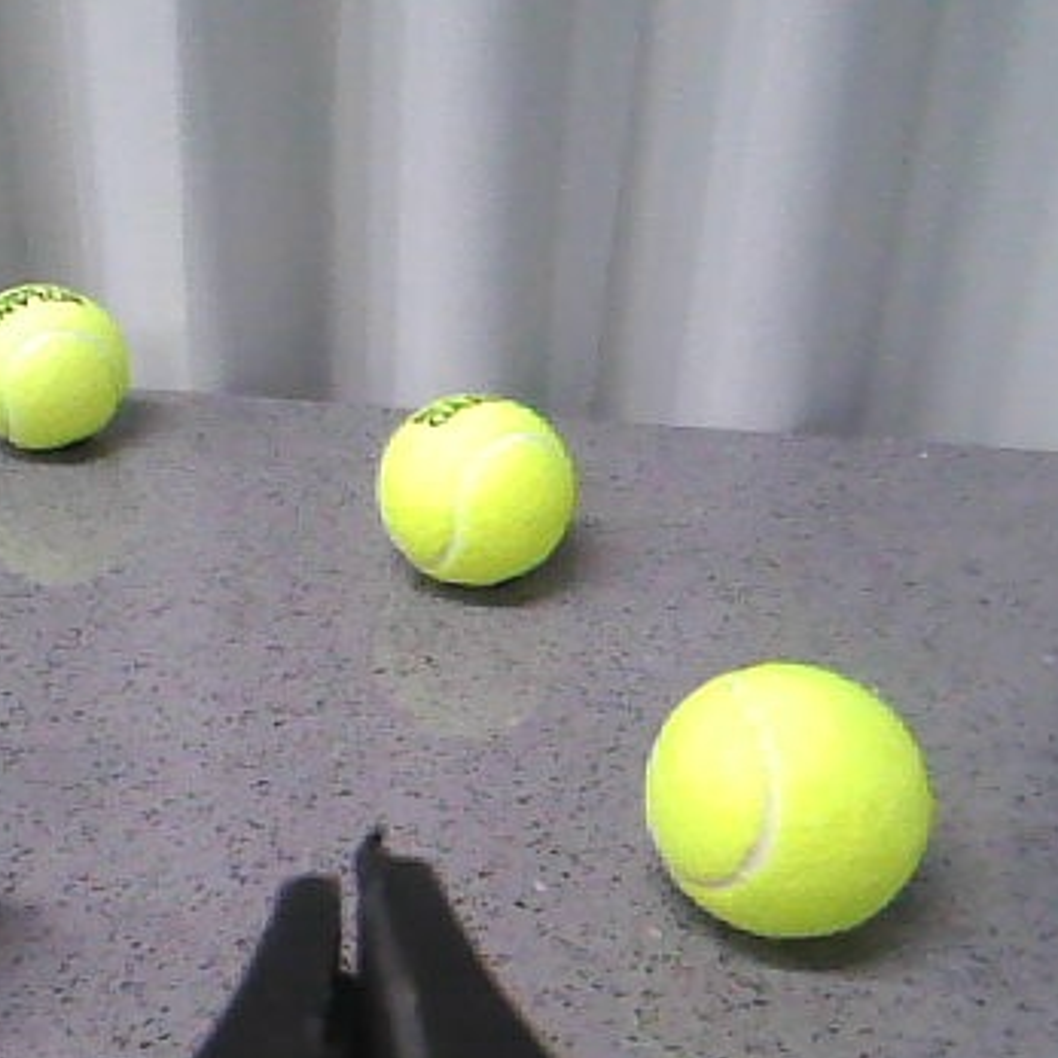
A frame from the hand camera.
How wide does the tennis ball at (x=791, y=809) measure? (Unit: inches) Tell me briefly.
Around 2.5 inches, I'd say.
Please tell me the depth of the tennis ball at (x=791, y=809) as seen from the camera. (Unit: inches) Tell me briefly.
Around 13.4 inches.
